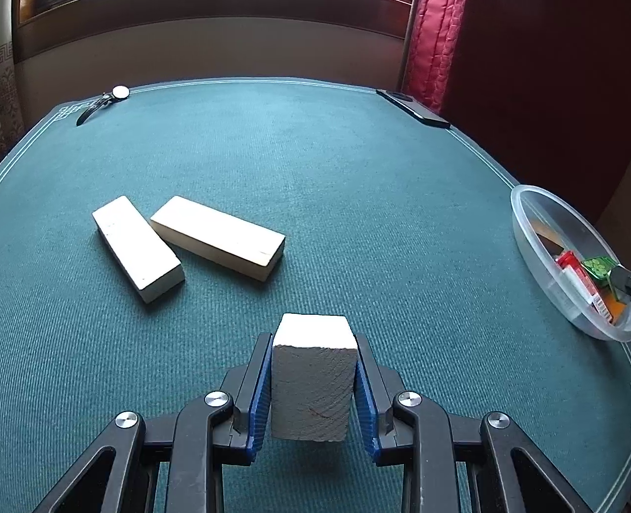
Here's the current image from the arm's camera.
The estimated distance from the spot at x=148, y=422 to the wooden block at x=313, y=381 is fifty-seven millimetres.
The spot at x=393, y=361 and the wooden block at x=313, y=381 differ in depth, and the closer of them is the wooden block at x=313, y=381.
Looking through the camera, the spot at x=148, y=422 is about sixty-six millimetres away.
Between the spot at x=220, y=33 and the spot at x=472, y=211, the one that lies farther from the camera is the spot at x=220, y=33.
